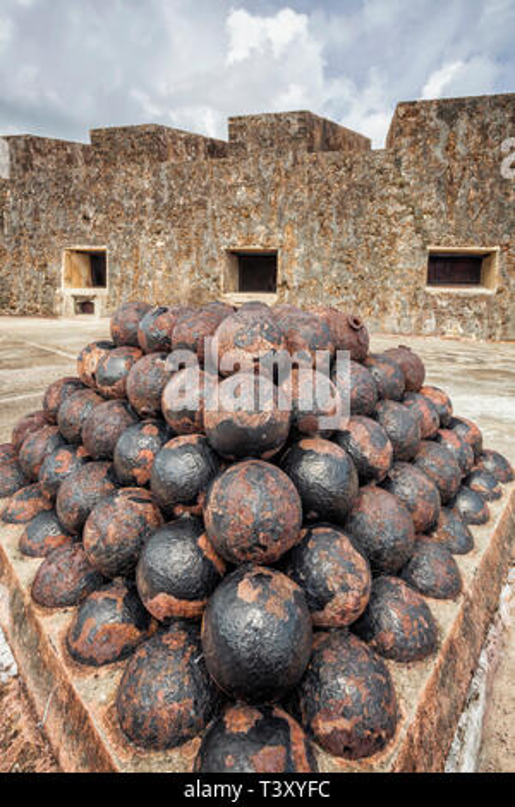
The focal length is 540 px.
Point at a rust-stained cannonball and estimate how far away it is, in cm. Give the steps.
Pixel: (256, 634)
Edges: (254, 701), (260, 567)
Span in pixels = sqrt((260 - 254)**2 + (701 - 567)**2) = 134 px
Real span ~ 24.0 cm
Depth = focal length * real span / span in pixels = 540 * 24.0 / 134 = 96.7 cm
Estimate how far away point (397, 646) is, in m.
1.133
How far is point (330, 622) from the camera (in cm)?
108.8
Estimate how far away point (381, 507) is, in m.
1.279
